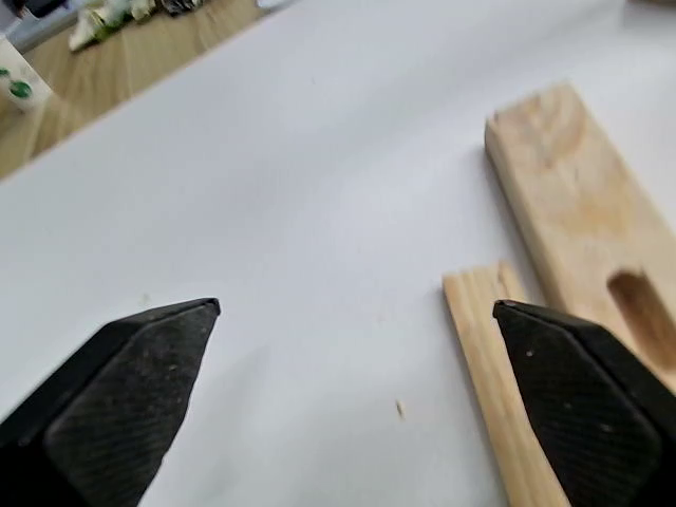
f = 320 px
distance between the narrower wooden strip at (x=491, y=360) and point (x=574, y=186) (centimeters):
8.2
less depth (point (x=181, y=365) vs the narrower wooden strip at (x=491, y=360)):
point (x=181, y=365)
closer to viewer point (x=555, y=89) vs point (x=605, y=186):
point (x=605, y=186)
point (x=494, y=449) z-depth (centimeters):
10.7
